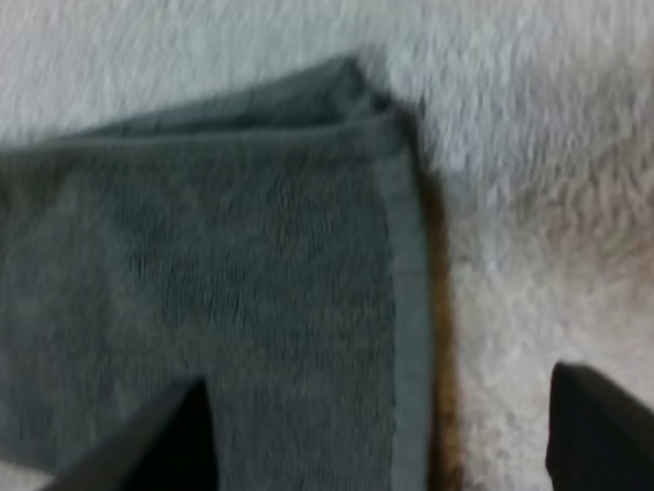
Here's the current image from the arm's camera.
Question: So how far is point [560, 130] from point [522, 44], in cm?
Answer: 2.4 centimetres

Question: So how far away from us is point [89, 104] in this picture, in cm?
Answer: 26.4 centimetres

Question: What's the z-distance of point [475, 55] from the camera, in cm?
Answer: 18.7 centimetres

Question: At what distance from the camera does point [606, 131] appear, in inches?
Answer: 6.8 inches

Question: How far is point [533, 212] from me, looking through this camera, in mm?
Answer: 184 millimetres

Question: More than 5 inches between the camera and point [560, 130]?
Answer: yep

